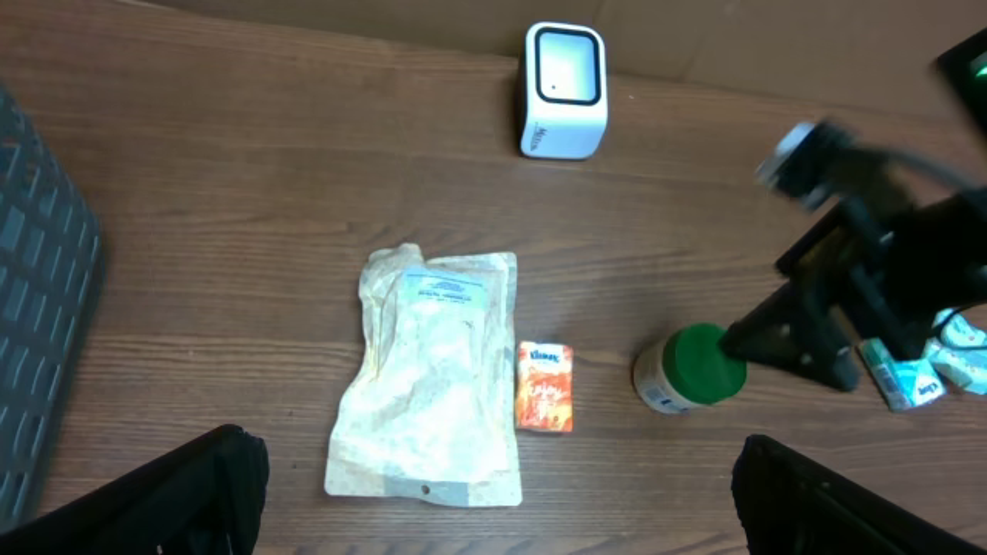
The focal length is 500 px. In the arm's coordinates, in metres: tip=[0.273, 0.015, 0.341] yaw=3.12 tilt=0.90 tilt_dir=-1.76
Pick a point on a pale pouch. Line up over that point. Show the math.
Pale pouch: at (423, 444)
Spot straight below the gripper: (408, 493)
Gap right in the picture: about 0.010 m
Gap up in the picture: about 0.036 m
Picture right, in the arm's axes = (cos(yaw), sin(yaw)) = (cos(3.12), sin(3.12)) = (-1.000, 0.022)
Picture up, in the arm's axes = (-sin(yaw), cos(yaw)) = (-0.022, -1.000)
Move = gap right * picture right + gap up * picture up = 0.010 * (-1.000, 0.022) + 0.036 * (-0.022, -1.000) = (-0.011, -0.036) m
New position = tip + move = (0.273, 0.015) + (-0.011, -0.036) = (0.262, -0.021) m
Distance to move = sqrt((-0.011)^2 + (-0.036)^2) = 0.038 m
Lined up before moving (within 0.02 m)? 0.038 >= 0.02, so no
